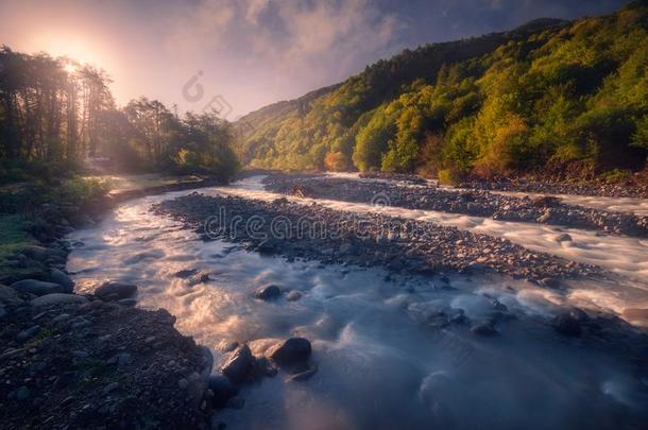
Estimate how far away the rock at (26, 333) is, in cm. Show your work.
Endpoints: (16, 338), (39, 327)
True span ≈ 31.6 cm
Span in the image = √((39 − 16)² + (338 − 327)²) = 25 px
Focal length ≈ 290 px
Distance from the camera = focal length × true span ÷ span in the image = 290 × 31.6 ÷ 25 = 366.6 cm
